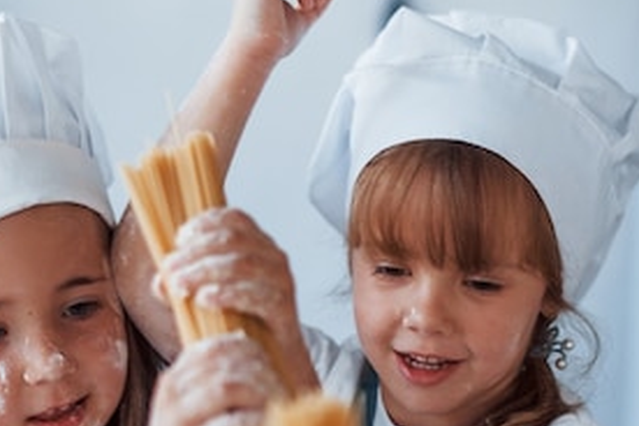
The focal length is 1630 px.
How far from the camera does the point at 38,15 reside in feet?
6.77

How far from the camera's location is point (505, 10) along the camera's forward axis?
2.07 m

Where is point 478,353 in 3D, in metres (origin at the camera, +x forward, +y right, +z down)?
(1.14, 0.11, 0.10)

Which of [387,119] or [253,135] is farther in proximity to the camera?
[253,135]

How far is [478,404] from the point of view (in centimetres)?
120

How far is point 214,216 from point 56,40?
47cm

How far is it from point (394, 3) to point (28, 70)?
994mm

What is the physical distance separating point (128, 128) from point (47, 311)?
1.04 meters

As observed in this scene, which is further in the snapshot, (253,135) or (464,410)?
(253,135)

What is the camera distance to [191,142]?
740 mm

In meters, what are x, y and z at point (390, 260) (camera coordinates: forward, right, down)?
(1.17, 0.05, 0.03)

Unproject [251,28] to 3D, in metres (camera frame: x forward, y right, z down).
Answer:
(1.13, -0.05, -0.13)

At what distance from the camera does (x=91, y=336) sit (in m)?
1.07

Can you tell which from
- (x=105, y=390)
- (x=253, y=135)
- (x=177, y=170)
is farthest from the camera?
(x=253, y=135)

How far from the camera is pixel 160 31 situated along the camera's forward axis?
207 cm

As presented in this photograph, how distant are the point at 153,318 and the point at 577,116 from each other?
333 millimetres

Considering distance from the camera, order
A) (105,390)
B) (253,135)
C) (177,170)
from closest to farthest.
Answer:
(177,170) → (105,390) → (253,135)

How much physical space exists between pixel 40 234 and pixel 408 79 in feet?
0.93

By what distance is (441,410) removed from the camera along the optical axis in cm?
120

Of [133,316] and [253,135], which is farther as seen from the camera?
[253,135]

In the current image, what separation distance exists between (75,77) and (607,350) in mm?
1135

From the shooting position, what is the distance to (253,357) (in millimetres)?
695

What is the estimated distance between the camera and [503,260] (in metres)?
1.16
